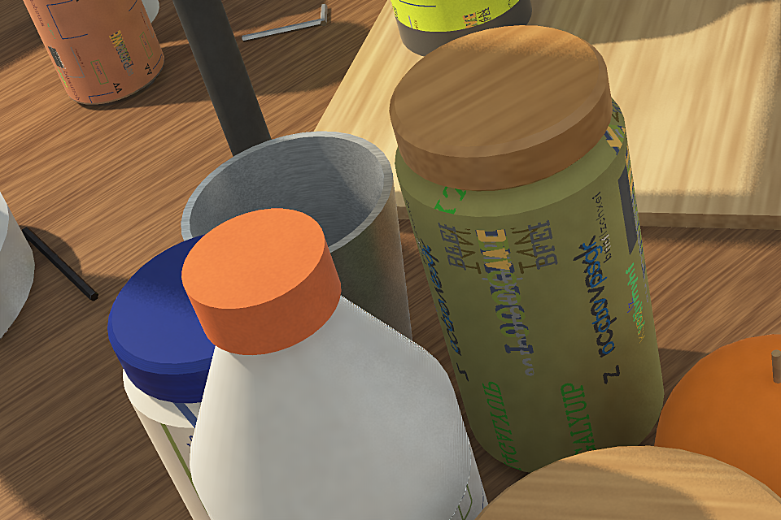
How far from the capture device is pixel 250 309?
25.6cm

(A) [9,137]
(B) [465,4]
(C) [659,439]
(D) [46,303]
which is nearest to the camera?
(C) [659,439]

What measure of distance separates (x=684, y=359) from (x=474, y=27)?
0.705 feet

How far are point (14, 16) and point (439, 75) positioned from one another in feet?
1.547

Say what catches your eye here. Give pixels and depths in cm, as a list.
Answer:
- hex key (290, 28): 67.9 cm

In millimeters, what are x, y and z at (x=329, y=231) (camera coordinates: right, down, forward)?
(-22, -10, 482)

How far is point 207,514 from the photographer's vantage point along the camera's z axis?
377mm

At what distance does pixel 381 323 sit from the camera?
29.2 centimetres

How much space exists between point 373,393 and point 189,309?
0.092 meters

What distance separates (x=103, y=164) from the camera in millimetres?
628

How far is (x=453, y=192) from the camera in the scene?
0.355 meters

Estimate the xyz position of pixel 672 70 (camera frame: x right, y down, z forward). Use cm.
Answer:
(12.1, -8.1, 56.6)

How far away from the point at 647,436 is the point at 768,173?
0.427ft

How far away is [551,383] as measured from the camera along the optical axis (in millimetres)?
391

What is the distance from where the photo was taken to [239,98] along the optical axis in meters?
0.518

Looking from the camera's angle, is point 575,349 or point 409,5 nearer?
point 575,349

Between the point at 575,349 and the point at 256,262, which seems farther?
the point at 575,349

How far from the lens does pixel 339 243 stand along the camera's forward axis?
413 mm
